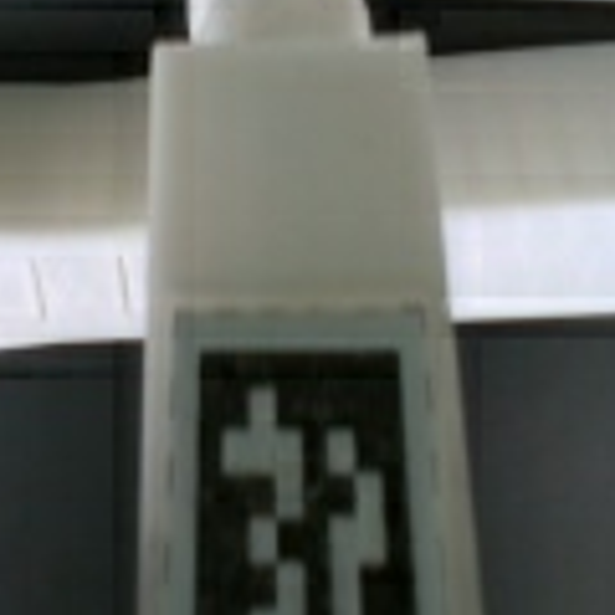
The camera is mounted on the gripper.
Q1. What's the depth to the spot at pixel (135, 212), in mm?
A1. 179mm

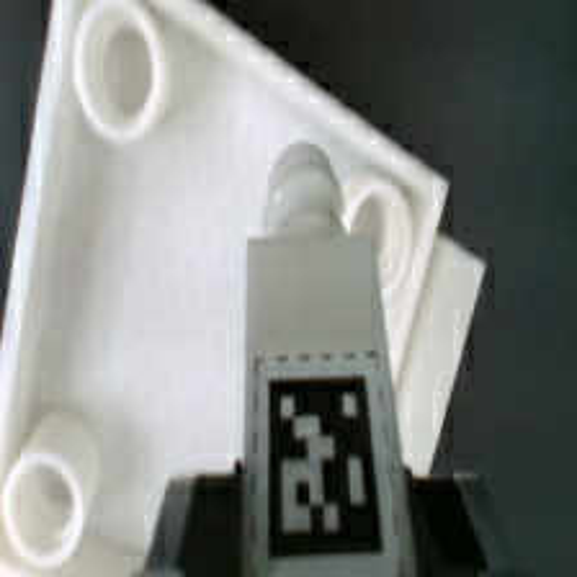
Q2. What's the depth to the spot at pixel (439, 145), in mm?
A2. 210mm

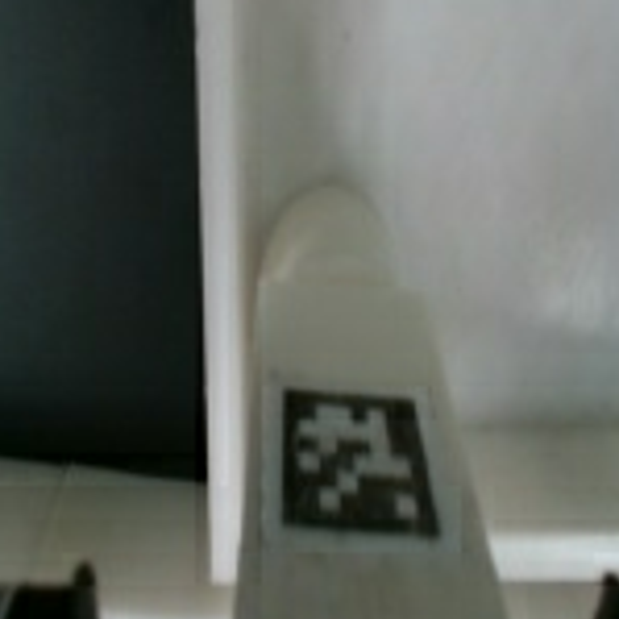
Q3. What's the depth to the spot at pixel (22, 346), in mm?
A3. 154mm

